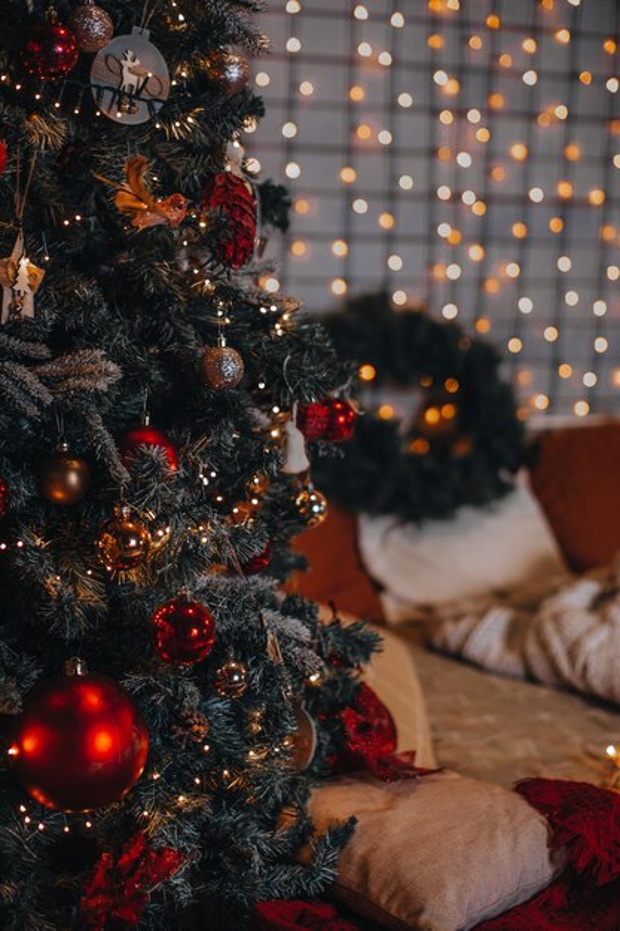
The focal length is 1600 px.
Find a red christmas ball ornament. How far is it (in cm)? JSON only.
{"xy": [79, 742], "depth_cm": 170.0}
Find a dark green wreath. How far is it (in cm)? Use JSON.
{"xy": [440, 426], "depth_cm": 335.3}
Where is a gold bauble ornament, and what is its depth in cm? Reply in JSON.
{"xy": [124, 542], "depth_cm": 176.2}
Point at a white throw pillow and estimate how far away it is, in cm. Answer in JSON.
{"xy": [460, 553], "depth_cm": 322.3}
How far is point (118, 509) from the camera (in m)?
1.778
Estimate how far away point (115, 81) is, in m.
1.795
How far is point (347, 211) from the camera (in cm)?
338.3
